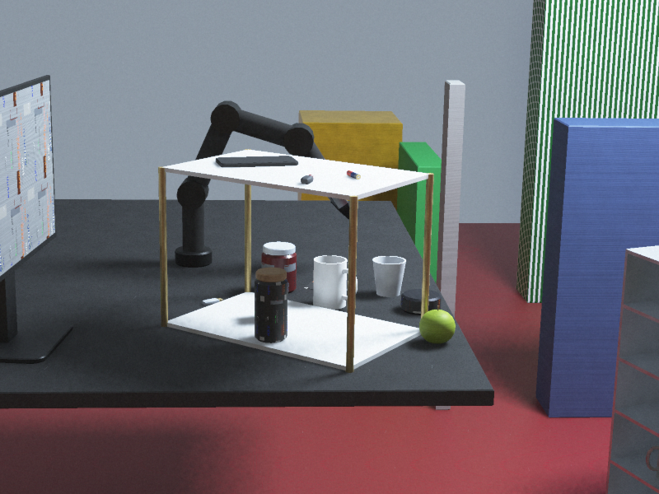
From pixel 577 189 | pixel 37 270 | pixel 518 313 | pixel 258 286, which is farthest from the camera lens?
pixel 518 313

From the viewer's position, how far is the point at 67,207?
339.8 cm

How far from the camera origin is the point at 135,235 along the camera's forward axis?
3.09 metres

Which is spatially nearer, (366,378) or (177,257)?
(366,378)

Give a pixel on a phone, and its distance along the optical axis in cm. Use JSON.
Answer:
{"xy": [256, 161], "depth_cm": 230.0}

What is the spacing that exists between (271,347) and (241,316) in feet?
0.65

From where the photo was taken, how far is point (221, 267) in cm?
279.3

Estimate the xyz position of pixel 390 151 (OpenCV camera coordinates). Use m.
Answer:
(0.287, -0.455, 5.552)

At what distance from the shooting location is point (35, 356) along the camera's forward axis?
2128 millimetres

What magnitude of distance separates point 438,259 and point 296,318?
5.782 ft

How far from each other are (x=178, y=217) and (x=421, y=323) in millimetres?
1223

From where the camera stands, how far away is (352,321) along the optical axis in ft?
6.83

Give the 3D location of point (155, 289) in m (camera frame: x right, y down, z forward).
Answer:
(-0.387, 0.094, 2.600)

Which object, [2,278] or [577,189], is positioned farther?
[577,189]

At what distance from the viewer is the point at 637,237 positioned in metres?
3.95

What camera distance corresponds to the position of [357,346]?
7.294ft

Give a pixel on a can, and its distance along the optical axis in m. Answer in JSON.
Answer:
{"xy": [414, 301], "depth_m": 2.441}

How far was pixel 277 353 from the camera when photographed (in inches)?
86.57

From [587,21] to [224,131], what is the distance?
289.3 cm
